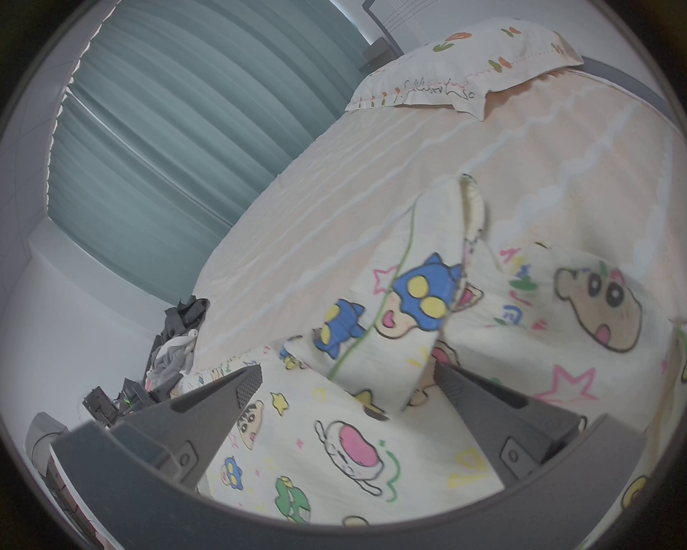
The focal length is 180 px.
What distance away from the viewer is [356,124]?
0.465 meters

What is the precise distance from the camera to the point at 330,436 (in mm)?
101

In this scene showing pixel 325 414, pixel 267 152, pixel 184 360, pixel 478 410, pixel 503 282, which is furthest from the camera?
pixel 267 152

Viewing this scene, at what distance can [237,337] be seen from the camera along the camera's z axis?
25.9cm

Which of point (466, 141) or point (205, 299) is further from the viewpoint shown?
point (205, 299)

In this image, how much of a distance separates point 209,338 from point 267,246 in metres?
0.256

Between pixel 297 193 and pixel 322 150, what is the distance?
251 millimetres

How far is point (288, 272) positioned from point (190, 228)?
168.4 cm

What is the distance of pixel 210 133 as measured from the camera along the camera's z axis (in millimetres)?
880

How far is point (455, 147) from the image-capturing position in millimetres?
155

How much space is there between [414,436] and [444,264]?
95mm

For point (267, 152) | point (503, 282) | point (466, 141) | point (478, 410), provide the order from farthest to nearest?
point (267, 152) → point (466, 141) → point (503, 282) → point (478, 410)

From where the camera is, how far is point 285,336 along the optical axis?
0.599 ft

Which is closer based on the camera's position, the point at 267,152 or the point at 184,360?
the point at 184,360

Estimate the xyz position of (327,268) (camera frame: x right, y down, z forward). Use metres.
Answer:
(-0.016, -0.008, 0.192)

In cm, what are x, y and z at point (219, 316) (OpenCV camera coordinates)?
(-28.3, 9.3, 37.3)

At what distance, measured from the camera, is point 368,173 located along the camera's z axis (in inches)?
9.57

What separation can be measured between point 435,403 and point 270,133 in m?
1.456

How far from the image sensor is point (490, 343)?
7.5 cm

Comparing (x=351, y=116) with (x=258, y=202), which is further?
(x=258, y=202)

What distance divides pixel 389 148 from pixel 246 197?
136.2 centimetres

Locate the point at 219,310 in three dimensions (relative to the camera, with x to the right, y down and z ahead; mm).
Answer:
(-295, 84, 391)

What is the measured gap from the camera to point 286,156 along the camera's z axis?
3.674 ft
